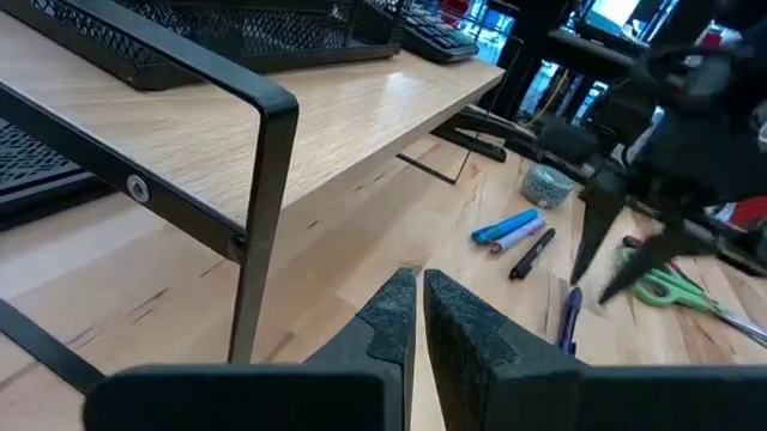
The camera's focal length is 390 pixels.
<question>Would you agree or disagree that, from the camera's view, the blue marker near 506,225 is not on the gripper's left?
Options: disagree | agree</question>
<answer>agree</answer>
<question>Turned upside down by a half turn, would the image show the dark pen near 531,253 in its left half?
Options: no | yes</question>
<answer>yes</answer>
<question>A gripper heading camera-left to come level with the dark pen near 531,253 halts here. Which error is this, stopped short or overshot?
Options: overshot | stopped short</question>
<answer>overshot</answer>
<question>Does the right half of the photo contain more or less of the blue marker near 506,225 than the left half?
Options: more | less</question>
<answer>more</answer>
